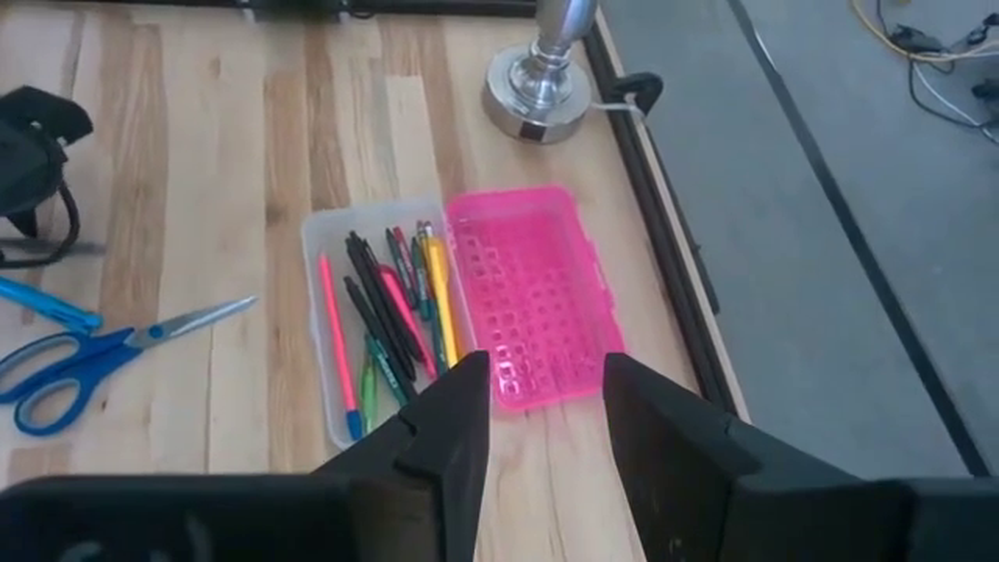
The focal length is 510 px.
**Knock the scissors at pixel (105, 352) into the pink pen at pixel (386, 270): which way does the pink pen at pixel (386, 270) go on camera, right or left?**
Right

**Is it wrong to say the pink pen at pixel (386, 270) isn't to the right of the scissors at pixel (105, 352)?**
Yes

